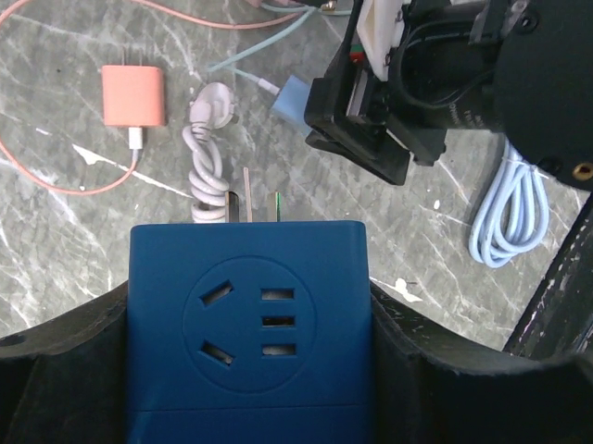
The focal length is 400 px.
Q1. Tell me the distance between the camera and the point at (x=69, y=59). Give it in centimetres. Leave out the unit.
A1. 29.5

Q2. Tell me the distance between the camera and the point at (x=37, y=193). Give it in centimetres. Leave out the unit.
A2. 30.6

Q3. Tell me the distance between the camera and the point at (x=211, y=55). Give it in centimetres. Leave out the unit.
A3. 31.2

Q4. Tell me the distance between the camera and the point at (x=440, y=149). Give it in centimetres. Leave out the unit.
A4. 22.7

